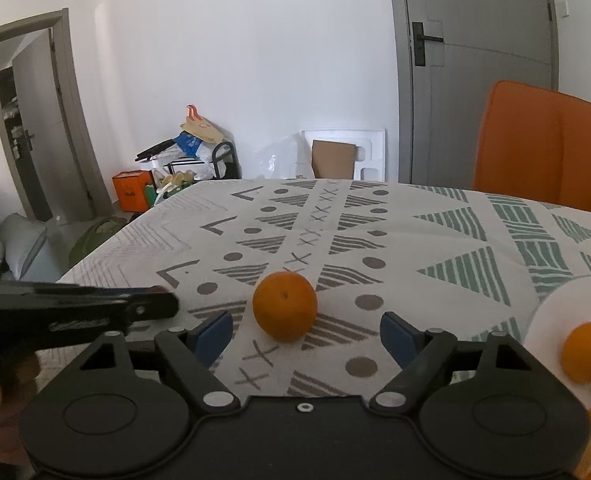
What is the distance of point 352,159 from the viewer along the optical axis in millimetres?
1525

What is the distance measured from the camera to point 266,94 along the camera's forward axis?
1545 mm

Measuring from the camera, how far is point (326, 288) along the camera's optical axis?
21.1 centimetres

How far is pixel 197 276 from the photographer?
9.81 inches

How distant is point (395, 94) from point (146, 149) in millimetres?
1871

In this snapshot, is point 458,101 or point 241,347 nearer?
point 241,347

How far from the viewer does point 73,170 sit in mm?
2061

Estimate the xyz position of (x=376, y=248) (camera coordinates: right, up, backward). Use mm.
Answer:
(70, -7, -249)

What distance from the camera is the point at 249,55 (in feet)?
4.72

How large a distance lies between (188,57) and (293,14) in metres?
0.75

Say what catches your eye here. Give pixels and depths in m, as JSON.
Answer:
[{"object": "round orange fruit", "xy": [285, 305], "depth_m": 0.171}]

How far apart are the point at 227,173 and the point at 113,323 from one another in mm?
1755

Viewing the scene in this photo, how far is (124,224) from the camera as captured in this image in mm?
2097

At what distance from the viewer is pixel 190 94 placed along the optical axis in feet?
5.56

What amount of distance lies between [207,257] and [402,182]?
146.0 cm

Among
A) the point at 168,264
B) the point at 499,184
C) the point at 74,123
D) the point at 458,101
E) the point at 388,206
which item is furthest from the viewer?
the point at 74,123

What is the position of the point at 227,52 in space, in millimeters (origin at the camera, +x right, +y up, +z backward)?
(-417, 1124, -1462)

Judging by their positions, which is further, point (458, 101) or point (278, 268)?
point (458, 101)
